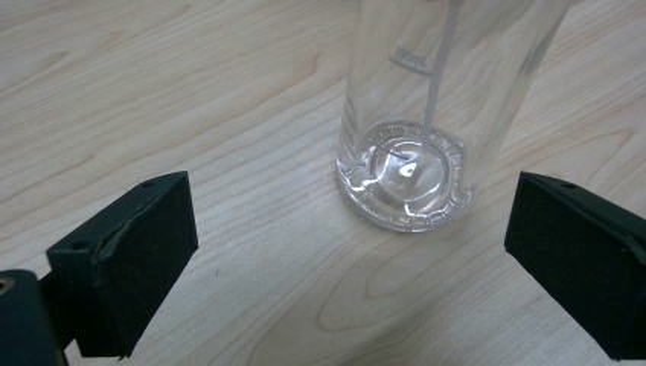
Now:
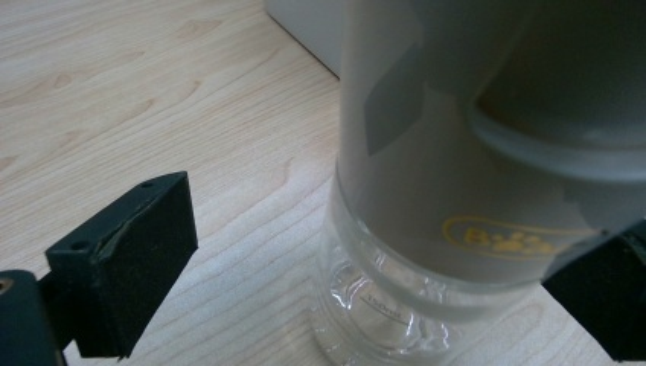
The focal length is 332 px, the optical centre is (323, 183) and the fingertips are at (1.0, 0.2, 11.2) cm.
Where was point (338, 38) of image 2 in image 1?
out of view
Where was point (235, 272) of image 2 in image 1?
[265, 142]
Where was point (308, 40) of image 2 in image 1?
out of view
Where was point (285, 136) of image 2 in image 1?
[315, 34]
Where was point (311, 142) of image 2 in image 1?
[340, 39]
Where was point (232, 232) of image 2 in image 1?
[264, 111]
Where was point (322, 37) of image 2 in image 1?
out of view
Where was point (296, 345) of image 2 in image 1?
[324, 199]
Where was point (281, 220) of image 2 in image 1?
[310, 102]
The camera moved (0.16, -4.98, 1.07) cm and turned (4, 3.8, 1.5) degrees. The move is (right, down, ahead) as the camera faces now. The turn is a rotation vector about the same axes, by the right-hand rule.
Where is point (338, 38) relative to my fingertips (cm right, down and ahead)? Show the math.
In image 1: out of view, so can't triangulate
Estimated depth ≈ 21.3 cm
Right of the camera = (x - centre x) × depth / focal length = (338 - 323) × 21.3 / 332 = 1.0 cm
Down from the camera = (y - centre y) × depth / focal length = (38 - 183) × 21.3 / 332 = -9.3 cm
From the fingertips = (right, down, depth) - fingertips = (1.0, -9.3, 21.3) - (1.0, 0.2, 11.2) = (0.0, -9.5, 10.1) cm
Is that point where the fingertips would close? no
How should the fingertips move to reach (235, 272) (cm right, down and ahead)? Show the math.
In image 1: (265, 142)
Lens distortion: small
Without the rotation = (265, 142) rotated by (-4, -3.8, -1.5) degrees = (242, 167)
Disparity in y = 167 - 272 = -105 px
Pixels from centre = 167 - 183 = -16 px
Depth = (focal length × move down - pixels from centre × move ahead) / disparity = (332 × (-4.98) - (-16) × 1.07) / (-105) = (-1653.36 - (-17.12)) / (-105) = -1636.24 / (-105) = 15.6 cm
Right of the camera = (x - centre x) × depth / focal length = (235 - 323) × 15.6 / 332 = -4.1 cm
Down from the camera = (y - centre y) × depth / focal length = (272 - 183) × 15.6 / 332 = 4.2 cm
From the fingertips = (right, down, depth) - fingertips = (-4.1, 4.2, 15.6) - (1.0, 0.2, 11.2) = (-5.1, 4.0, 4.4) cm
Is that point where the fingertips would close? no
